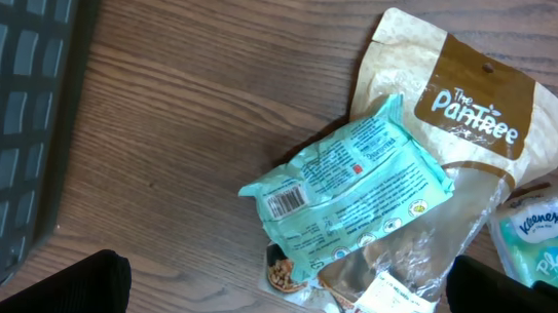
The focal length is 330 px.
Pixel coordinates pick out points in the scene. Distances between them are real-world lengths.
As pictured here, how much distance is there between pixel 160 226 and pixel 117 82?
12.4cm

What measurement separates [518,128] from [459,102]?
0.039m

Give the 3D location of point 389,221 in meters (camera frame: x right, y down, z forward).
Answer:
(0.070, 0.041, 0.209)

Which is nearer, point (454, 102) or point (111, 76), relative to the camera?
point (454, 102)

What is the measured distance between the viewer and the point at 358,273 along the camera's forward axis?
22.6cm

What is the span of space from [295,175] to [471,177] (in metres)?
0.113

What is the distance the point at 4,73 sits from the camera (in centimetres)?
18.5

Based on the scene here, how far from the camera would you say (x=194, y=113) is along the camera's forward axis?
0.267 m

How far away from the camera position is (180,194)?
27.9 cm

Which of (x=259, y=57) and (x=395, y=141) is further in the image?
(x=259, y=57)

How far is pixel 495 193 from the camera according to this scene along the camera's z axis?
0.666 feet

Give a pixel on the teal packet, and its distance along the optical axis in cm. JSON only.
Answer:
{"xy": [350, 189], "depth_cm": 21.6}

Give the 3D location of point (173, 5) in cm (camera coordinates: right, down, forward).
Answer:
(-8.2, -11.6, 25.6)

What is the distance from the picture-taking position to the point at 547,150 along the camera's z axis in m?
0.213

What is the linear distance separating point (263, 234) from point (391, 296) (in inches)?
4.19

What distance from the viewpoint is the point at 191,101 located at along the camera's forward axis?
265mm

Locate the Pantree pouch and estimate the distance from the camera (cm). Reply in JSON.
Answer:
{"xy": [469, 121], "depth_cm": 20.5}

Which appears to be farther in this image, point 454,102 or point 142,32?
point 142,32

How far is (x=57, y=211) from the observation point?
29.5cm
